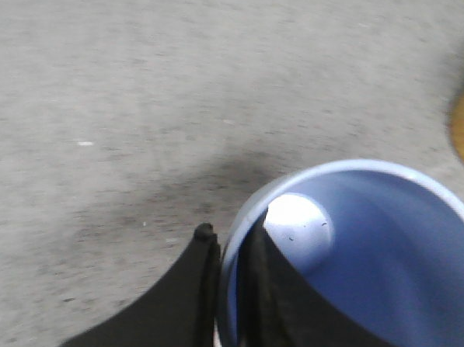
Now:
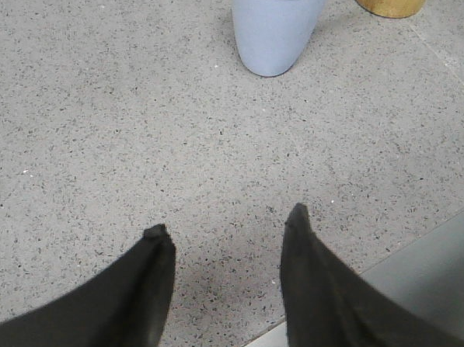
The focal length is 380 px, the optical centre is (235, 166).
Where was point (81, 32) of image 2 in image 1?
[50, 193]
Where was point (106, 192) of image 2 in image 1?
out of view
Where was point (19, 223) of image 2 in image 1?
out of view
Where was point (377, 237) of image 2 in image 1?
out of view
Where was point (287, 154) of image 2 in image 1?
out of view
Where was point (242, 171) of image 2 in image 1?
out of view
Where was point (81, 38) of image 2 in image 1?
[49, 204]
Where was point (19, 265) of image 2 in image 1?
out of view
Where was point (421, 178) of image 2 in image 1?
out of view
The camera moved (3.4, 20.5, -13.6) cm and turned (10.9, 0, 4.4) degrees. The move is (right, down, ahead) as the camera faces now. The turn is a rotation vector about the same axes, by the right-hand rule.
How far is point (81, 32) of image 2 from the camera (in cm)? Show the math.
In image 1: (50, 193)
Lens distortion: small
With the camera's turn undone = (50, 193) rotated by (-10.9, 0, -4.4) degrees = (49, 282)
Parallax in y = 282 - 32 = 250 px
Pixels from centre = 282 - 166 = 116 px
Depth = (focal length * move down - pixels from centre * move ahead) / parallax = (380 * 20.5 - 116 * (-13.6)) / 250 = (7790 - (-1577.6)) / 250 = 9367.6 / 250 = 37.5 cm
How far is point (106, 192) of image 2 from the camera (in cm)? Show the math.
In image 1: out of view, so can't triangulate
Depth by eye: about 31.1 cm
